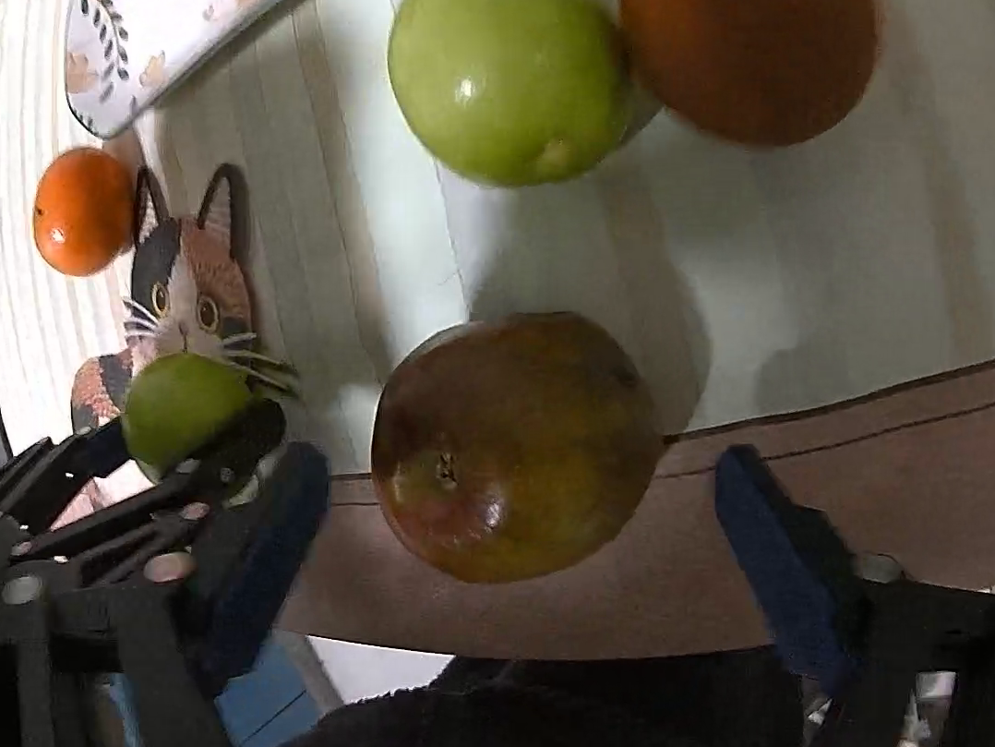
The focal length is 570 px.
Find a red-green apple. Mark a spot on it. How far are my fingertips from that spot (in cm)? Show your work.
Where the fingertips would meet: pixel (524, 455), depth ≈ 12.9 cm
Red-green apple: pixel (513, 445), depth ≈ 10.5 cm
Ahead = object depth - fingertip depth = 10.5 - 12.9 = -2.4 cm
Right of the fingertips ≈ -0.2 cm
Down from the fingertips ≈ -0.9 cm
Total distance = √(ahead² + right² + down²) = √((-2.4)² + (-0.2)² + (-0.9)²) = 2.6 cm
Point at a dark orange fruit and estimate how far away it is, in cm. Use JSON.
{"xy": [750, 16], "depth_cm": 8.3}
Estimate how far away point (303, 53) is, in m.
0.178
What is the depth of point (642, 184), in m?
0.141
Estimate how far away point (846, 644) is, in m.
0.056
